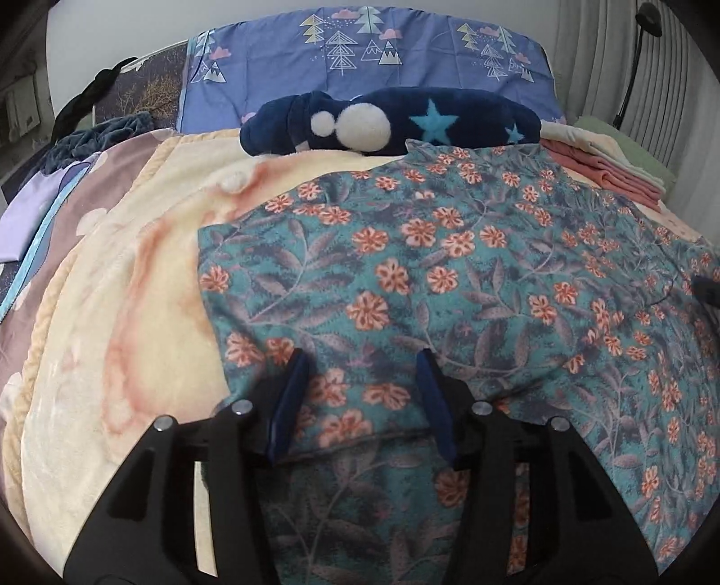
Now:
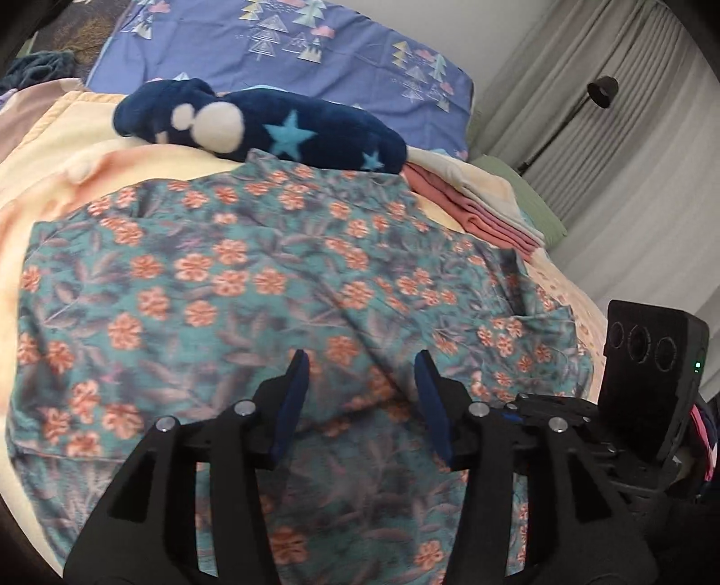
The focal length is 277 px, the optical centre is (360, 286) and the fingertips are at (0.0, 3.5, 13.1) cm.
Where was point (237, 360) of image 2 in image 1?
[489, 316]
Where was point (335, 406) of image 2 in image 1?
[577, 341]
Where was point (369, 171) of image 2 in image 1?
[514, 144]
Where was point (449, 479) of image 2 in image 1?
[657, 403]
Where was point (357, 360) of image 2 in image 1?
[579, 300]
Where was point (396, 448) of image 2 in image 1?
[623, 374]
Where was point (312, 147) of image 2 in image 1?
[458, 130]
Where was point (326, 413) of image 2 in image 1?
[572, 348]
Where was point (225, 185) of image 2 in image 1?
[407, 169]
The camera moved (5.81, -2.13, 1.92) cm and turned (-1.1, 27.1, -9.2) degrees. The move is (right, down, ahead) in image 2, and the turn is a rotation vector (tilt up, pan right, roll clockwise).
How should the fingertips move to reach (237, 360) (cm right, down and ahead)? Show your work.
Same point in image 1: (489, 316)
Lens distortion: too large to triangulate
Depth by eye ≈ 12.4 cm
Right of the camera ≈ -6.1 cm
Down from the camera ≈ 3.7 cm
Offset = (right, down, depth) - fingertips = (-6.1, 3.7, 12.4) - (0.0, 3.5, 13.1) = (-6.1, 0.2, -0.7) cm
Between the fingers? no
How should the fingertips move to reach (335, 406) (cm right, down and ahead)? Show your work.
Same point in image 1: (577, 341)
Lens distortion: too large to triangulate
Depth by eye ≈ 13.0 cm
Right of the camera ≈ -1.3 cm
Down from the camera ≈ 6.0 cm
Offset = (right, down, depth) - fingertips = (-1.3, 6.0, 13.0) - (0.0, 3.5, 13.1) = (-1.3, 2.5, -0.1) cm
Between the fingers? no
